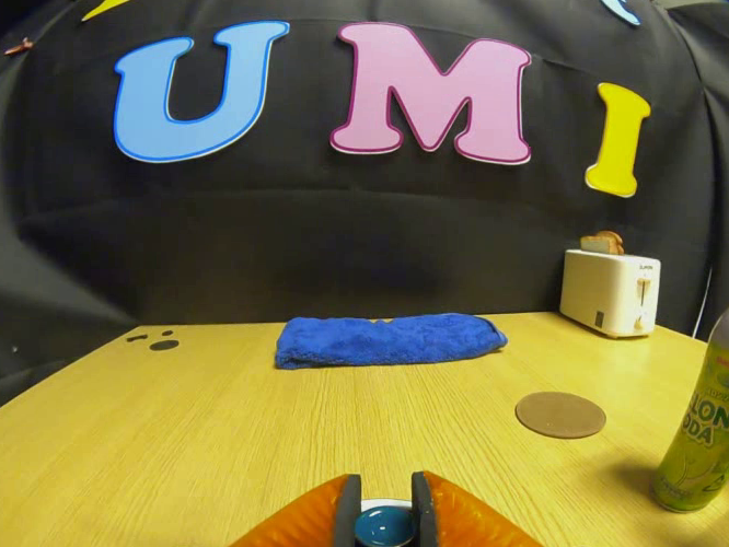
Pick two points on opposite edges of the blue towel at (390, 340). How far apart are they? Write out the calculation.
Physical size ≈ 35.4 cm
Opposite edges: (278, 343), (504, 338)
Size in the image = √((504 - 278)² + (343 - 338)²) = 226 px
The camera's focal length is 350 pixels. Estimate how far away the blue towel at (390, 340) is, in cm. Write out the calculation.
Depth = focal length · physical size / size in the image = 350 · 35.4 / 226 = 54.8 cm
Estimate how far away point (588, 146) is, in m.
0.563
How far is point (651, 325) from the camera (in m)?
0.526
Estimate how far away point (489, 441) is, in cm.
29.0
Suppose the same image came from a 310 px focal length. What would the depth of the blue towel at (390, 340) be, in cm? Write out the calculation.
Depth = focal length · physical size / size in the image = 310 · 35.4 / 226 = 48.6 cm
